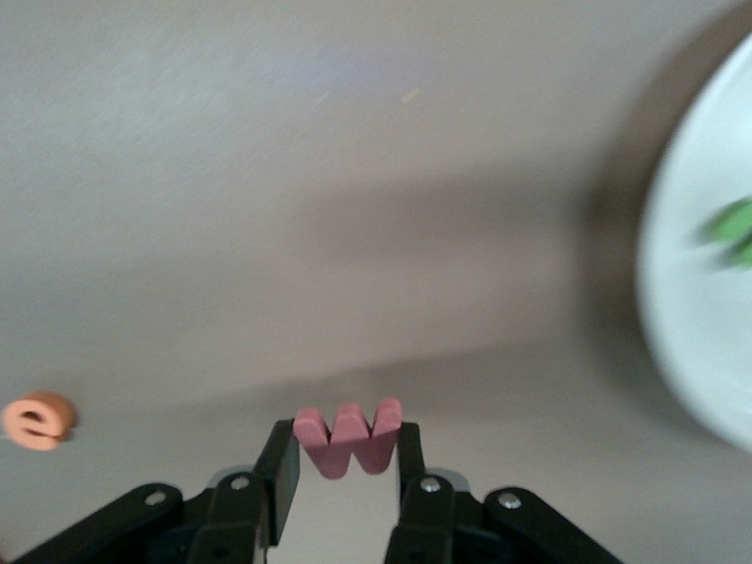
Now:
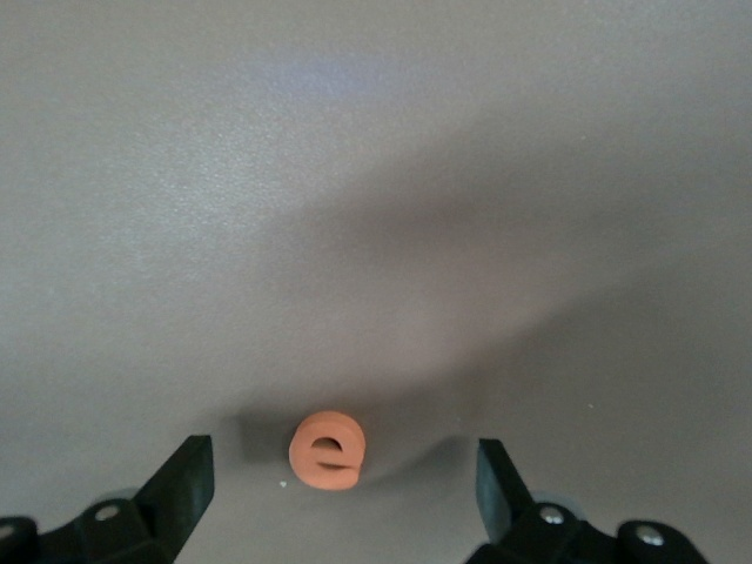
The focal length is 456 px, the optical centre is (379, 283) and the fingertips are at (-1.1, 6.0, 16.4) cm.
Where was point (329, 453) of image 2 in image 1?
[33, 422]
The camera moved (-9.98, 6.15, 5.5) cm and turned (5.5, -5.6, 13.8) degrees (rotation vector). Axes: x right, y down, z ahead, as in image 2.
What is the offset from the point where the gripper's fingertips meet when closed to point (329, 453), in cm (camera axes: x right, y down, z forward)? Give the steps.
Match in image 1: (33, 422)
Lens distortion: small
With the camera's turn undone = (33, 422) rotated by (-5.5, 5.6, -13.8) degrees = (132, 533)
Disparity in x = 132 - 329 = -197 px
Pixels from centre = 132 - 379 = -247 px
Depth = (focal length * move right - pixels from centre * move ahead) / disparity = (456 * (-9.98) - (-247) * 5.5) / (-197) = (-4550.88 - (-1358.5)) / (-197) = -3192.38 / (-197) = 16.2 cm
Right of the camera = (x - centre x) * depth / focal length = (329 - 379) * 16.2 / 456 = -1.8 cm
Down from the camera = (y - centre y) * depth / focal length = (453 - 283) * 16.2 / 456 = 6.0 cm
Offset = (right, down, depth) - fingertips = (-1.8, 6.0, 16.2) - (-1.1, 6.0, 16.4) = (-0.7, 0.0, -0.2) cm
Between the fingers? yes
